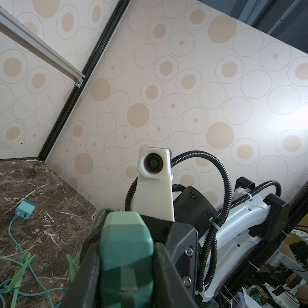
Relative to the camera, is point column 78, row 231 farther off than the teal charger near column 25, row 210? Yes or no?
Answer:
Yes.
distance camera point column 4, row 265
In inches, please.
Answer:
12.7 inches.
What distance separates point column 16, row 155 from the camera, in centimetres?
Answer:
67.3 centimetres.
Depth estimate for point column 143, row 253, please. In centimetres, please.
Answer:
8.5 centimetres.
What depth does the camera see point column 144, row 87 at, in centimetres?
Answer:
78.6 centimetres.
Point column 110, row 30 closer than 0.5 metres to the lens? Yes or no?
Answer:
No.
